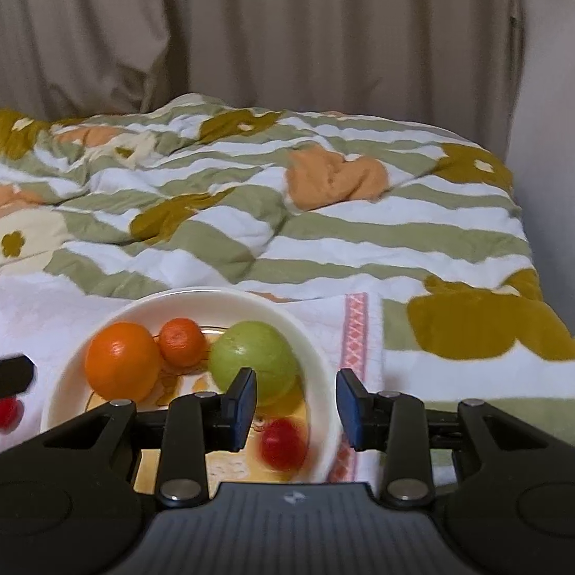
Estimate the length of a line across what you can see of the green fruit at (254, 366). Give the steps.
True span ≈ 5.4 cm
Edges: (222, 334), (283, 395)
Span in the image = √((283 - 222)² + (395 - 334)²) = 86 px
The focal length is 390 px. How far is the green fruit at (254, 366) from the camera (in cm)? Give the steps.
Depth = focal length × true span / span in the image = 390 × 5.4 / 86 = 24.5 cm
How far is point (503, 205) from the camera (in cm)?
69.9
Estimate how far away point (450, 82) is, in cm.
108.6
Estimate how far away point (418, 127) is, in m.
1.045
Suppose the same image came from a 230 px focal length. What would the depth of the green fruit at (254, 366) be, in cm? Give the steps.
Depth = focal length × true span / span in the image = 230 × 5.4 / 86 = 14.4 cm
